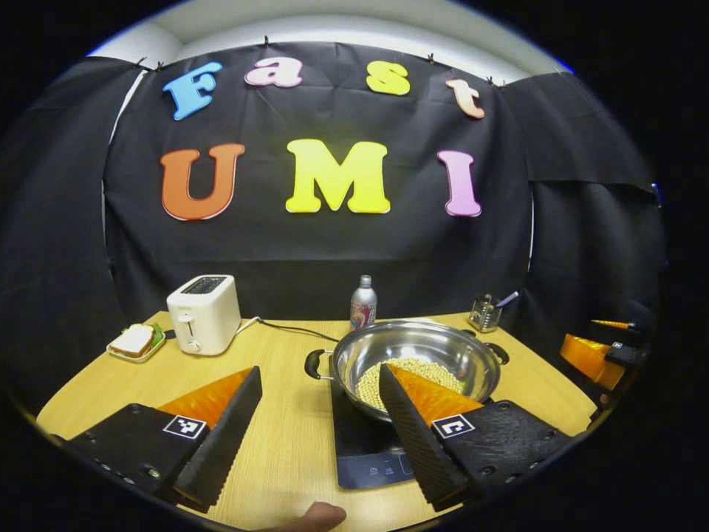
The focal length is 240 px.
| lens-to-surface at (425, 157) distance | 74.1 cm |
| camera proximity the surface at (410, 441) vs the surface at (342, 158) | The surface at (410, 441) |
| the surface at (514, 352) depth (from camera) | 46.9 cm |
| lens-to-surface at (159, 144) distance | 51.8 cm |
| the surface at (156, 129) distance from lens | 49.3 cm |
